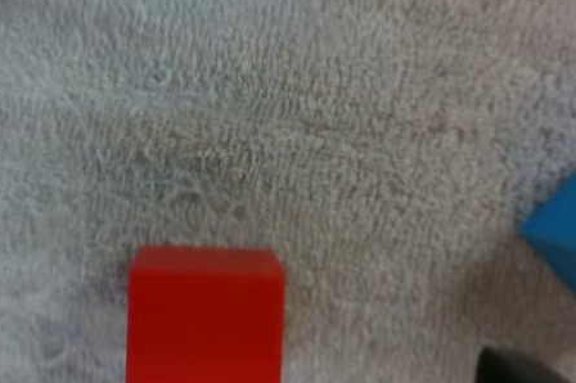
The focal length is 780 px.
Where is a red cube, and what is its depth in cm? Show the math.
Pixel: (205, 336)
Edges: (128, 333), (283, 339)
Span in pixels = √((283 - 128)² + (339 - 333)²) = 155 px
True span ≈ 3.9 cm
Distance from the camera = focal length · true span / span in pixels = 780 · 3.9 / 155 = 19.6 cm
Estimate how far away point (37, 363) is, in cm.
23.5
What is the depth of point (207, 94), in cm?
22.8
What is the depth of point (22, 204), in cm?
23.0
